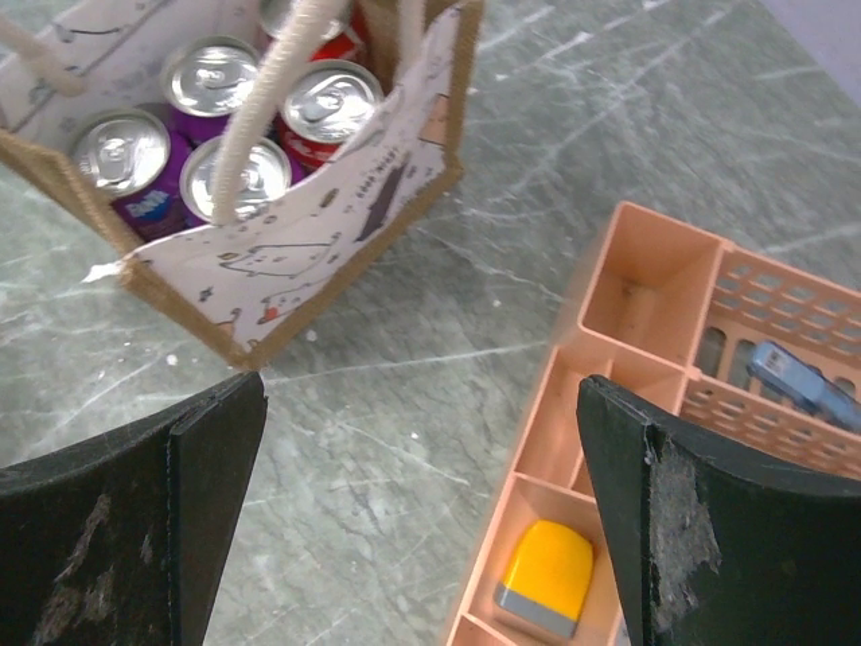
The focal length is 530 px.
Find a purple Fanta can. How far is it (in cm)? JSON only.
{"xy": [132, 158], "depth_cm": 26.9}
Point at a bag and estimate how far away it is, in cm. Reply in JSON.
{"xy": [244, 283], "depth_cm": 27.0}
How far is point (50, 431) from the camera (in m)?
0.34
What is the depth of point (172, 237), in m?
0.21
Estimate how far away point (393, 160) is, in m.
0.29
